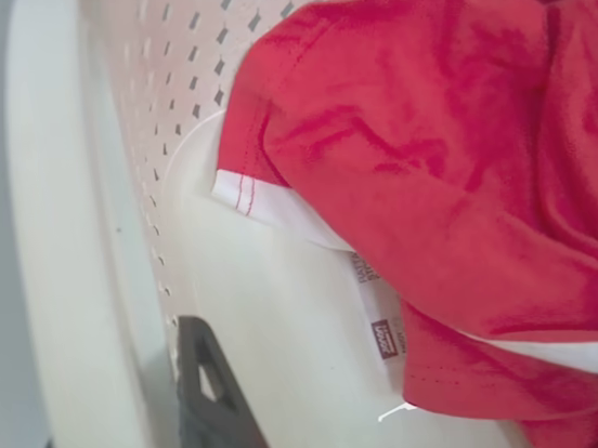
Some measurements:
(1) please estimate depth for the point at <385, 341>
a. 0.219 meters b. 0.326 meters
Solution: a.
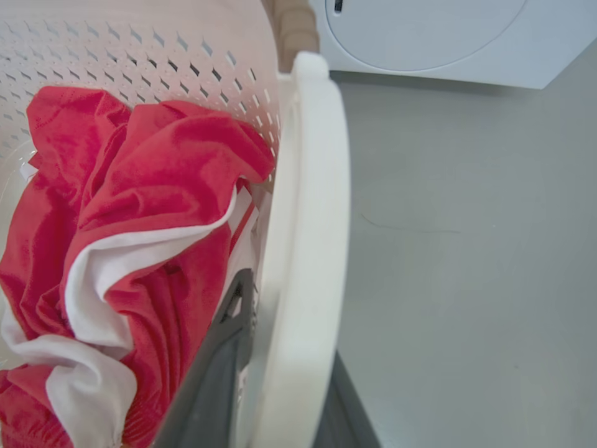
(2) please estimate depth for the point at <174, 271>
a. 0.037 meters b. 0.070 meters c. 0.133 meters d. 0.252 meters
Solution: c.
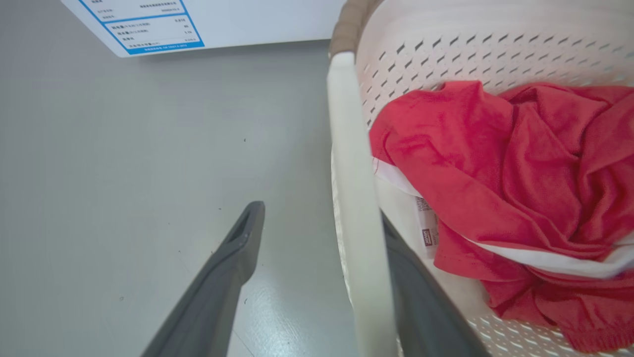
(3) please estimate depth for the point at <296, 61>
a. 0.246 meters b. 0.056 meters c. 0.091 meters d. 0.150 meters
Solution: a.
